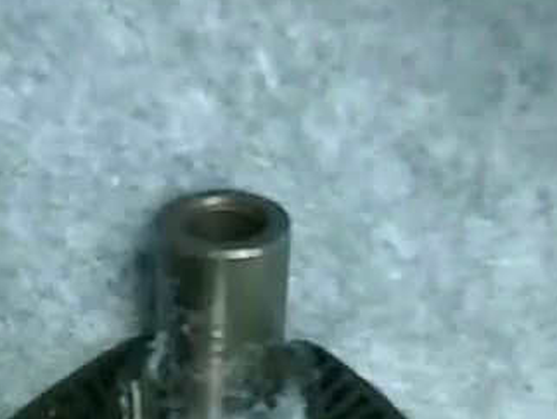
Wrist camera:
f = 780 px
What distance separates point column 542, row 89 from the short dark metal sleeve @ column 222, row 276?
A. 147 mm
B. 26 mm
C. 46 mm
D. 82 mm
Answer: C. 46 mm
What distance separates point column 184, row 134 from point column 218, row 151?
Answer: 5 mm
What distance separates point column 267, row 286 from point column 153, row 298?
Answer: 24 mm
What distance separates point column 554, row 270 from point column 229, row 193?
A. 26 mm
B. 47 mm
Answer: B. 47 mm
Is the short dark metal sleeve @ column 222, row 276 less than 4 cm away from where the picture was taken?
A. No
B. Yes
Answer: A. No
